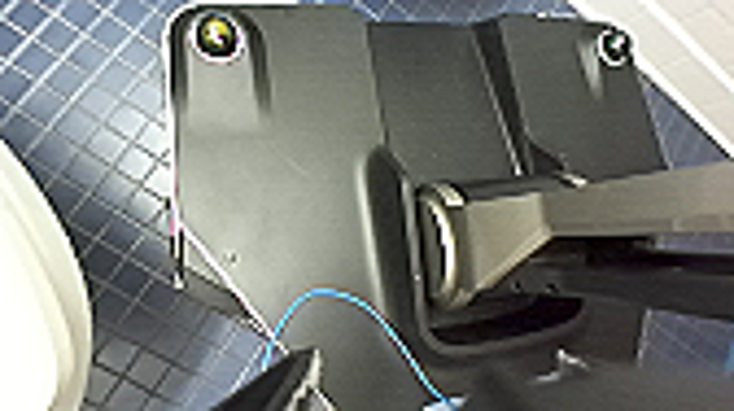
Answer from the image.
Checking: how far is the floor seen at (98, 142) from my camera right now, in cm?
63.4 cm.
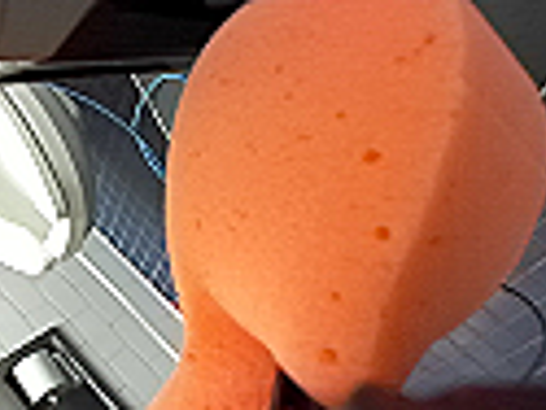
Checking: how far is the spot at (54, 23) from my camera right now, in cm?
13.6 cm.
